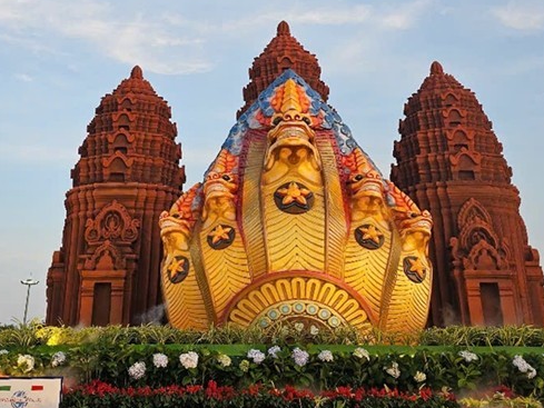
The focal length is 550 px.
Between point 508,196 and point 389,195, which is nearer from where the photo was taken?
point 389,195

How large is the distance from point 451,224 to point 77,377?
1591 centimetres

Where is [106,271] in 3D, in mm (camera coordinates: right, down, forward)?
(-5703, 2337, 19265)

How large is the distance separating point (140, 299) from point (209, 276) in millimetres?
10667

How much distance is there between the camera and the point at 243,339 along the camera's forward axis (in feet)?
26.1

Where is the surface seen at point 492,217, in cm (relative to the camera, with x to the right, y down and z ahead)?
(823, 50, 2027)

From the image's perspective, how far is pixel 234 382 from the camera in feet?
22.9

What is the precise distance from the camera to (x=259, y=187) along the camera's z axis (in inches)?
399

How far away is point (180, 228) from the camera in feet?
34.3

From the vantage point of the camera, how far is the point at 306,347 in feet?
24.0

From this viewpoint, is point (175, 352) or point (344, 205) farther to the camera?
point (344, 205)

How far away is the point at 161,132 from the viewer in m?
22.9

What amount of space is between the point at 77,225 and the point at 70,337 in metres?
13.5

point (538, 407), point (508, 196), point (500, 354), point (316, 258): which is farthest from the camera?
point (508, 196)

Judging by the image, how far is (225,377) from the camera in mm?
7030

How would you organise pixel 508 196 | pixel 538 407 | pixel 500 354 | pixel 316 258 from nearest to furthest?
pixel 538 407, pixel 500 354, pixel 316 258, pixel 508 196

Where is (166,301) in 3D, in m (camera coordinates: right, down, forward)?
(-2.08, 1.93, 10.97)

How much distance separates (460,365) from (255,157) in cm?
552

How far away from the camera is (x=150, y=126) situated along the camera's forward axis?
22671mm

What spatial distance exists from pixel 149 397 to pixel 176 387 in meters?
0.43

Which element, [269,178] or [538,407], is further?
[269,178]

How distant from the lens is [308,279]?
9.14 meters

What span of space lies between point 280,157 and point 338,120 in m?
2.24
